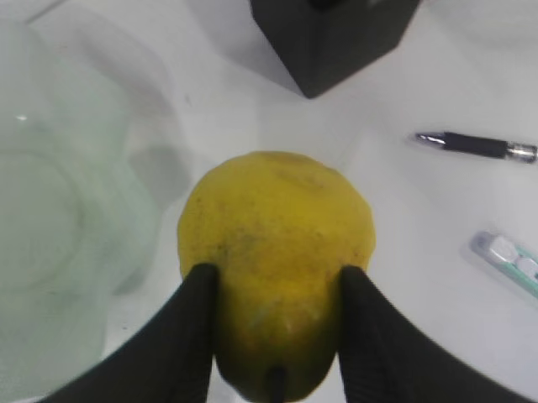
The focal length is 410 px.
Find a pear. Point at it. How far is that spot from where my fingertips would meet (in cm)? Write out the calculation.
Where the fingertips would meet: at (276, 296), depth: about 12.0 cm
Pear: at (276, 256), depth: about 10.5 cm
Forward = object depth - fingertip depth = 10.5 - 12.0 = -1.5 cm
Right of the fingertips: about 0.0 cm
Down from the fingertips: about -1.4 cm
Distance = sqrt(forward^2 + right^2 + down^2) = sqrt((-1.5)^2 + 0.0^2 + (-1.4)^2) = 2.1 cm
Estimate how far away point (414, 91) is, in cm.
26.9
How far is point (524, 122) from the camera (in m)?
0.265
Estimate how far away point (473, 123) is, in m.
0.265
